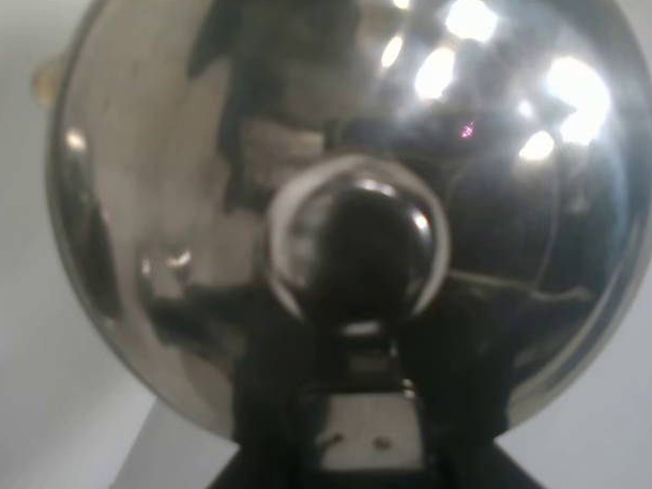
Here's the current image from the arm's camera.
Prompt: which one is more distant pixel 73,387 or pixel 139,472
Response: Pixel 139,472

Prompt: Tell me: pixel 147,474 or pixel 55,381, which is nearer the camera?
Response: Pixel 55,381

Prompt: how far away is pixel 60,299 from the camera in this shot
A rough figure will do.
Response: ~221 millimetres

